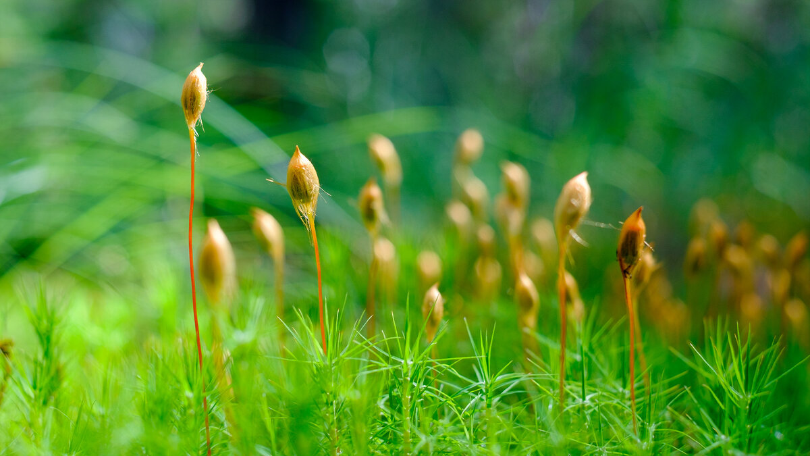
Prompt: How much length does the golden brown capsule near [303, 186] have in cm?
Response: 1.1

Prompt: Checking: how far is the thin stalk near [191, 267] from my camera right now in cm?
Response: 9.8

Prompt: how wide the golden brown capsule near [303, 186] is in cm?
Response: 0.4

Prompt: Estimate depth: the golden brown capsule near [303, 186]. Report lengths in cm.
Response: 9.7

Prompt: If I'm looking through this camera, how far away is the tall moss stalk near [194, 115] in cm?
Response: 9.9

